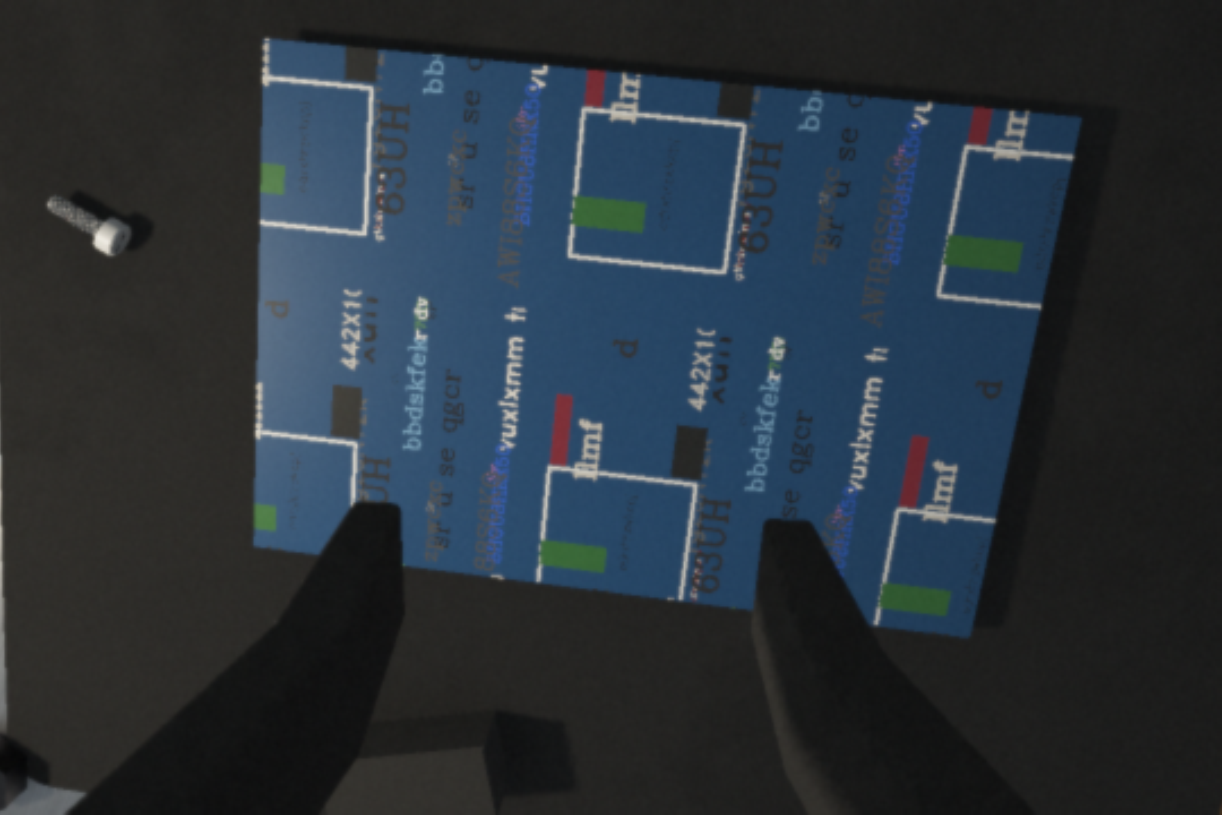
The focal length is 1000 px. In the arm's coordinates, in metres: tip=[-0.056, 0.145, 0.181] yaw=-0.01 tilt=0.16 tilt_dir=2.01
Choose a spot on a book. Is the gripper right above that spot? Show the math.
Book: at (646, 322)
Where the gripper would land: (633, 312)
Offset right in the image ≈ 0.004 m
Offset up in the image ≈ -0.003 m
Image right, in the arm's axes = (cos(yaw), sin(yaw)) = (cos(-0.01), sin(-0.01)) = (1.000, -0.010)
Image up, in the arm's axes = (-sin(yaw), cos(yaw)) = (0.010, 1.000)
Move = offset right * image right + offset up * image up = 0.004 * (1.000, -0.010) + (-0.003) * (0.010, 1.000) = (0.004, -0.003) m
Target = tip + move = (-0.056, 0.145) + (0.004, -0.003) = (-0.052, 0.142) m
Distance to move = sqrt(0.004^2 + (-0.003)^2) = 0.005 m
Lined up (within 0.02 m)? 0.005 < 0.02, so yes
